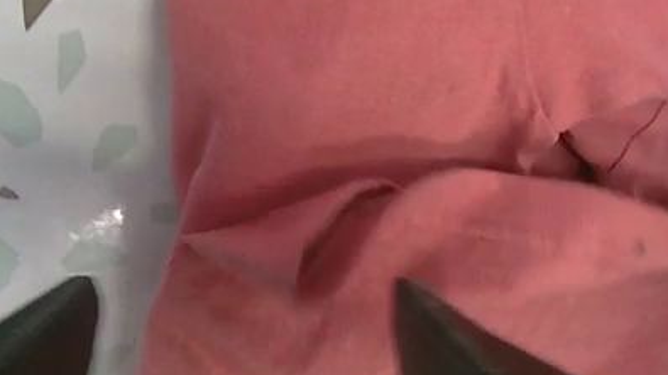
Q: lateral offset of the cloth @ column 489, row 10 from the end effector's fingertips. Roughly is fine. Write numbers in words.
right by seven centimetres
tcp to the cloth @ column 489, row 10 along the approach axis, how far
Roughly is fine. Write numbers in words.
eight centimetres
